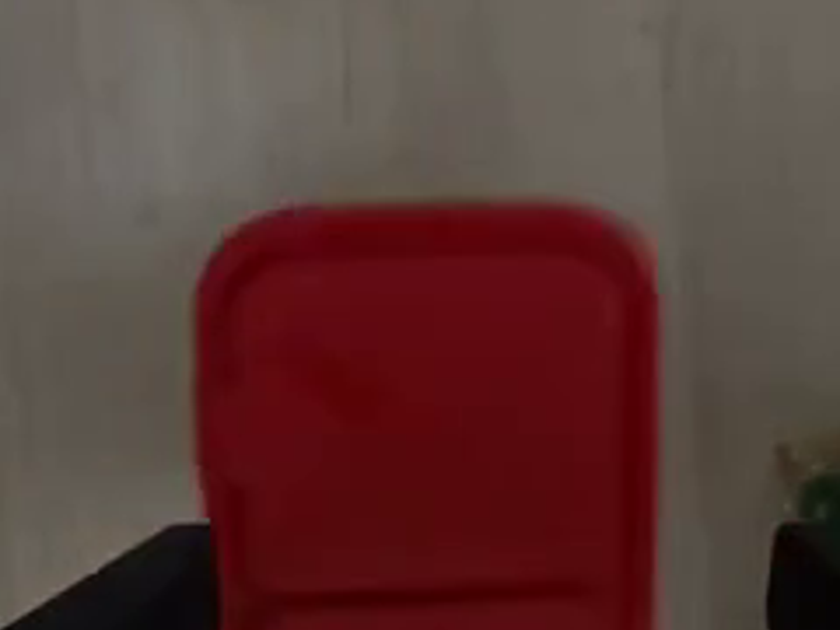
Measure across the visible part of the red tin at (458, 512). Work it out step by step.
Real size: about 4.7 cm
Edge pixels: (204, 512), (656, 512)
Size in pixels = 656 - 204 = 452 px
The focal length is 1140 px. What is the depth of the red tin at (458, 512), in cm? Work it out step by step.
Depth = focal length * real size / size in pixels = 1140 * 4.7 / 452 = 11.9 cm
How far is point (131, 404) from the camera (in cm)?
19.1
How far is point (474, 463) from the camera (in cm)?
11.5
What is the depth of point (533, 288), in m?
0.113
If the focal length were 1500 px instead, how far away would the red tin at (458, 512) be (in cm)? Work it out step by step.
Depth = focal length * real size / size in pixels = 1500 * 4.7 / 452 = 15.6 cm
